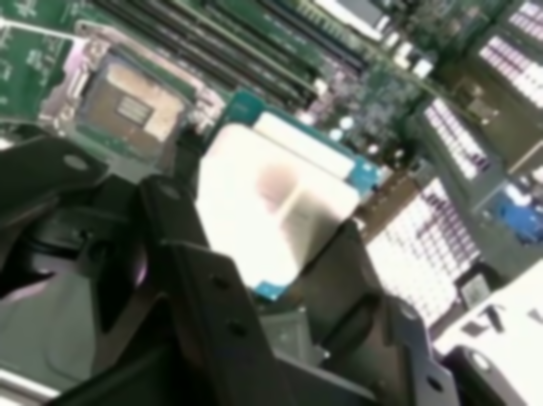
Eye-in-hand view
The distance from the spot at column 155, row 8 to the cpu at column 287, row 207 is 18.8 cm.
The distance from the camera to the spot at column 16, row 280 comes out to 9.7 cm.
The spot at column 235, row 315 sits 8.5 cm from the camera.
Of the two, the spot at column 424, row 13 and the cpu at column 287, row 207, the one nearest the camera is the cpu at column 287, row 207.
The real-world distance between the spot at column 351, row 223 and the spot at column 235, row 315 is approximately 7.8 cm.
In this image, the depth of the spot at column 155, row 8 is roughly 28.7 cm.
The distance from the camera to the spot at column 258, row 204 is 14.7 cm.
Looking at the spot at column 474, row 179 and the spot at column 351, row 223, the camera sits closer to the spot at column 351, row 223.
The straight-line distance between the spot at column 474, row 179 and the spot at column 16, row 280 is 21.0 cm.
